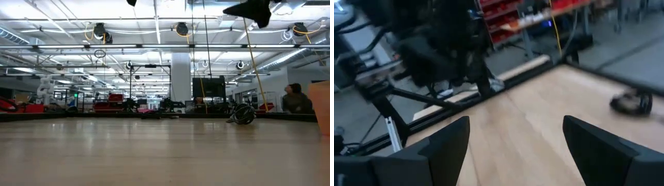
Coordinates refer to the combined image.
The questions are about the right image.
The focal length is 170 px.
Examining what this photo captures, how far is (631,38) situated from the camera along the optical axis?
7.815ft

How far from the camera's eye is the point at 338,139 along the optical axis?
0.58 m

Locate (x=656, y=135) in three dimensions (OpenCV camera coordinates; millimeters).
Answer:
(309, 81, 327)

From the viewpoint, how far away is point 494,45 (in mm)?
3715

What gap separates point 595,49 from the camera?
242.9 centimetres

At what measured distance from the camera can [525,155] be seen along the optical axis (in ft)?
1.27

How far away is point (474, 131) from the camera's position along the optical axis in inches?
20.38

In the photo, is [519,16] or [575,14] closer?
[519,16]

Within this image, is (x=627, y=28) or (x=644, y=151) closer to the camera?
(x=644, y=151)

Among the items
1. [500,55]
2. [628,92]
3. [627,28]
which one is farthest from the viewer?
[500,55]

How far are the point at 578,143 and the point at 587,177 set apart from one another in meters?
0.02

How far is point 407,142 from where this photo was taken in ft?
1.92

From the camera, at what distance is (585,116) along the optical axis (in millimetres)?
427

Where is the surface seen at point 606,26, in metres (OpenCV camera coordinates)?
(2.015, -1.280, 3.101)

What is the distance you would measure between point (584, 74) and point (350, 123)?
378.4 centimetres

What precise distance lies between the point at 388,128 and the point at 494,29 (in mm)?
3377

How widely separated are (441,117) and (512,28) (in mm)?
1901
